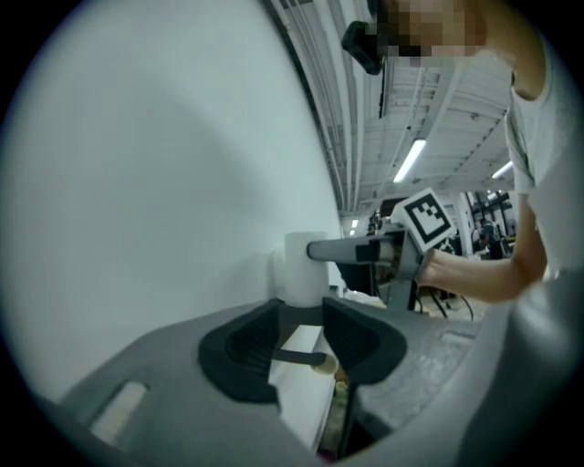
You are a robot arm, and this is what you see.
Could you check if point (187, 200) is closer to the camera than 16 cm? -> yes
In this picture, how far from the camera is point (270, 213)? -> From where the picture was taken, point (270, 213) is about 21.6 cm away.
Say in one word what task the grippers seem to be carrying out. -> Grasping
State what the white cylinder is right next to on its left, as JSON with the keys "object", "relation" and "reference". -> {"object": "white cylinder", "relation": "next to", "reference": "white wall"}
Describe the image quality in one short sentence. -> The image is slightly soft, with strong fisheye distortion and dark corners.
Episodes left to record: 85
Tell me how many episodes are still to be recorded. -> 85 episodes
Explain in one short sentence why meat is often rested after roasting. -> Resting lets the juices settle back into the meat so it stays moist when cut.
